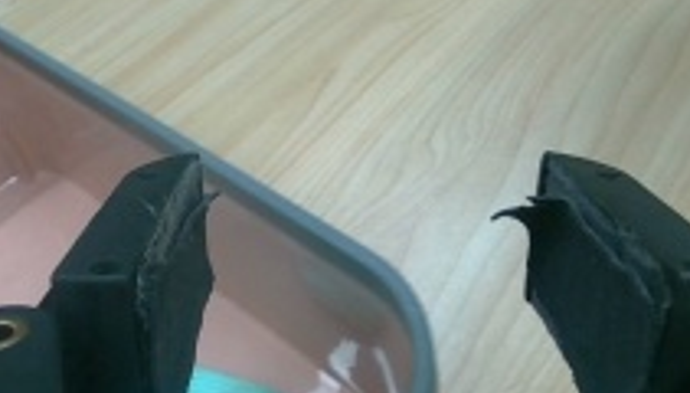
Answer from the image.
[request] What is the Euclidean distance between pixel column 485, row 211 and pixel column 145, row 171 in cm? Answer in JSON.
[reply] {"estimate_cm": 21.0}
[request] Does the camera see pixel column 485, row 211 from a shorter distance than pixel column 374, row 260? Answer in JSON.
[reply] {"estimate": false}
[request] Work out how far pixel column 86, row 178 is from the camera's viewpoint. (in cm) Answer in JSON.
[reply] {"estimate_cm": 31.9}
